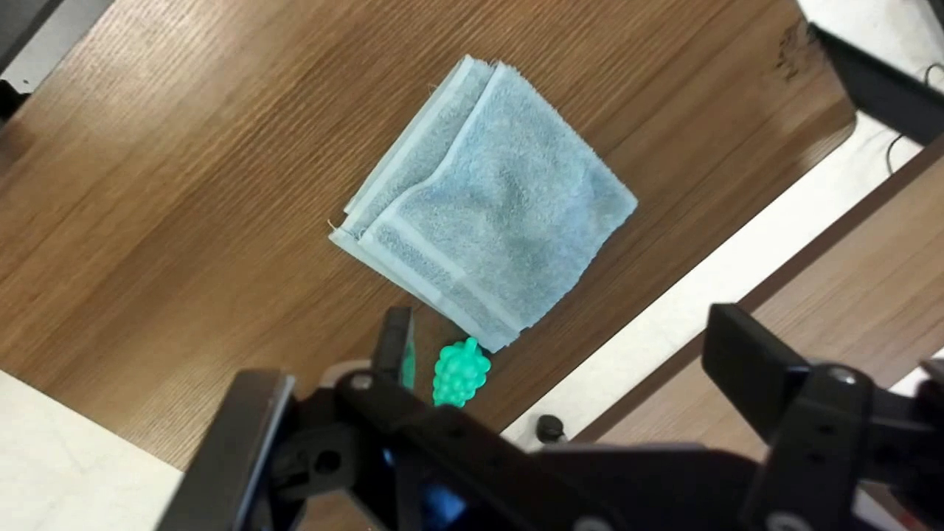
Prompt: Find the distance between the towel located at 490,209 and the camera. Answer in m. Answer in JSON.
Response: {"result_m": 0.421}

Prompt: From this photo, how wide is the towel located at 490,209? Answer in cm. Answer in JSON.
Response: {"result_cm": 18.5}

